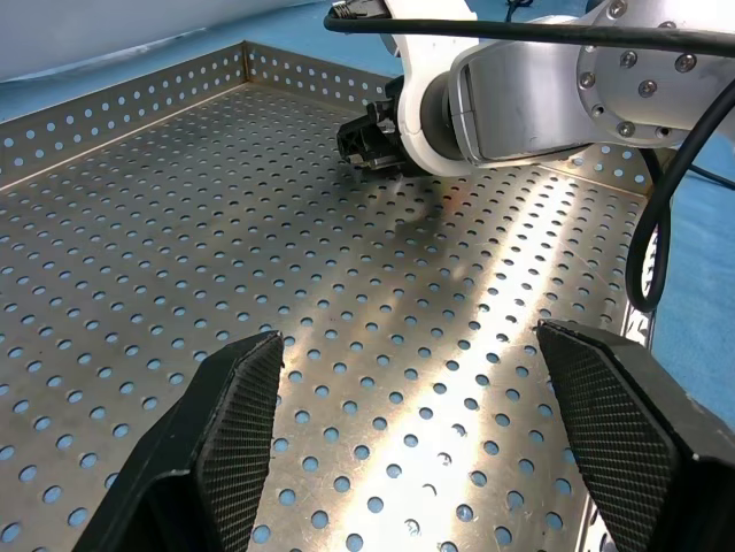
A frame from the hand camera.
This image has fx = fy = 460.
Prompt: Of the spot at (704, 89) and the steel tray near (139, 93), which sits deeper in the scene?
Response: the steel tray near (139, 93)

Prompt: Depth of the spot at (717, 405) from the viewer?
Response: roughly 20.7 cm

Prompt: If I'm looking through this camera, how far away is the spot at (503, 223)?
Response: roughly 29.5 cm

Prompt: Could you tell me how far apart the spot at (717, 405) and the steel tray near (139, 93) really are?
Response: roughly 44.3 cm

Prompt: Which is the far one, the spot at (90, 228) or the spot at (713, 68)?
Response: the spot at (90, 228)

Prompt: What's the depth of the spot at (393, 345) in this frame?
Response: roughly 22.2 cm

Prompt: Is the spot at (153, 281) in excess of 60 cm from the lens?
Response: no

